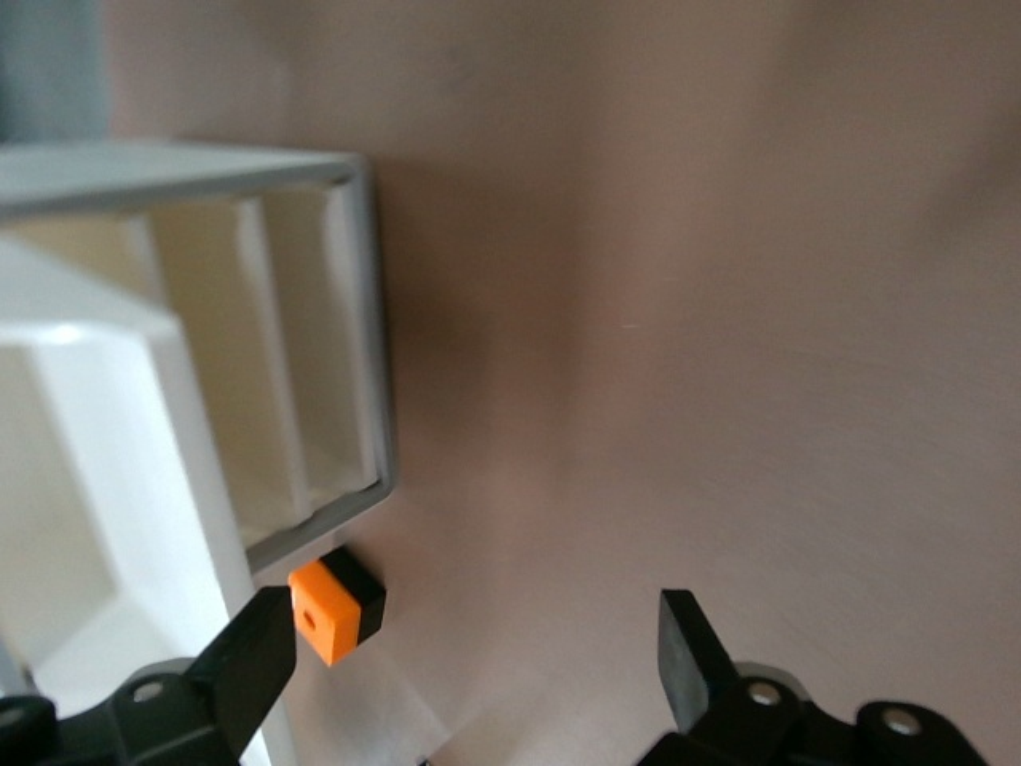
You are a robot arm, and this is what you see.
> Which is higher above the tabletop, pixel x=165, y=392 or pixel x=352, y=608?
pixel x=165, y=392
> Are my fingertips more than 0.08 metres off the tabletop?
Yes.
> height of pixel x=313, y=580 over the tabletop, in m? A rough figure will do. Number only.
0.05
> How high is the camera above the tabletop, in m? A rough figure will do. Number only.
0.29
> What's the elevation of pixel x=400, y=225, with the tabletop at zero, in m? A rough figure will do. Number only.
0.00
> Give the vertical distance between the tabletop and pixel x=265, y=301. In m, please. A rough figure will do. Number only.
0.09
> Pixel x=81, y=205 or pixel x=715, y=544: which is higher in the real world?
pixel x=81, y=205
